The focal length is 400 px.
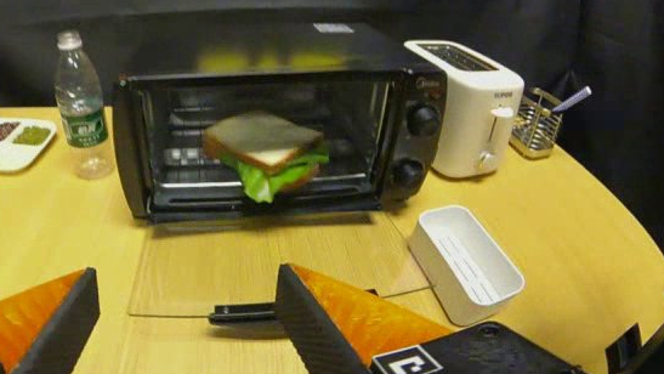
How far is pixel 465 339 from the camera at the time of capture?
9.6 cm

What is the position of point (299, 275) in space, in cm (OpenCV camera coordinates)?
(-1.1, 3.9, 15.0)

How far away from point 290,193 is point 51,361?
347 mm

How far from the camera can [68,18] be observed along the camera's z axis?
0.519 m

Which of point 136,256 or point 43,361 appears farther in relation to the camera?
point 136,256

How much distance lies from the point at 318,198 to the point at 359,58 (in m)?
0.173

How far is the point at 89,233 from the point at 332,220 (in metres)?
0.275

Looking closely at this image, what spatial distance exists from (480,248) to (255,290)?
22.9 centimetres

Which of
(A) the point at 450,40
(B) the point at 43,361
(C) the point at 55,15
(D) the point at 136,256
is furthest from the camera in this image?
(A) the point at 450,40

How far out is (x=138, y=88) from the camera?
0.294 metres

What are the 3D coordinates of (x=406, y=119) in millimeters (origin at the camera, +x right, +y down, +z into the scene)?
(78, -73, 387)

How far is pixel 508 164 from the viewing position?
591mm

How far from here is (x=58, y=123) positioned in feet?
1.733

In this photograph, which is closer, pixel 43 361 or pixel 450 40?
pixel 43 361

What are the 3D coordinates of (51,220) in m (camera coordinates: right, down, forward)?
(-0.313, 0.060, 0.362)

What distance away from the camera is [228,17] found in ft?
2.035

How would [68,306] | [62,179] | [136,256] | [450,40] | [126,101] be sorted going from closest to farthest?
[68,306]
[126,101]
[136,256]
[62,179]
[450,40]

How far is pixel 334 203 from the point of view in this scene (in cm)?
43.7

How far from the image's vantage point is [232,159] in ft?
1.338

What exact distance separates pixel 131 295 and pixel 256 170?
0.620 feet

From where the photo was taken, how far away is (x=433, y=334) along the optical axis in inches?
4.33

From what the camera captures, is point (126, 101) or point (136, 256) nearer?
point (126, 101)

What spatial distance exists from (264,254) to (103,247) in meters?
0.170
